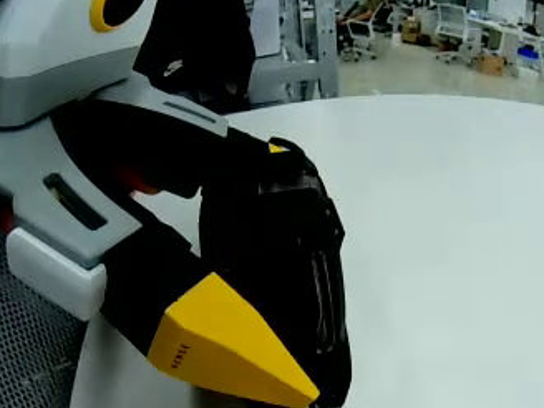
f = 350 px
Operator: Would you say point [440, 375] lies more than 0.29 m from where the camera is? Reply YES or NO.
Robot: NO
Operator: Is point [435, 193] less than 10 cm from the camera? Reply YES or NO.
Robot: NO
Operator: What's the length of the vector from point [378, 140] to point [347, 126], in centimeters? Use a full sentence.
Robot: As the crow flies, point [378, 140] to point [347, 126] is 5.0 cm.
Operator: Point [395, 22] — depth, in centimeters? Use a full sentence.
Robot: Point [395, 22] sits 409.0 cm from the camera.
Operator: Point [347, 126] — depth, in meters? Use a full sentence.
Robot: Along the camera's viewing axis, point [347, 126] is 0.383 m out.
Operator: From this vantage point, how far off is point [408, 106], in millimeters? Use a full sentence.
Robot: In this image, the depth of point [408, 106] is roughly 425 mm.
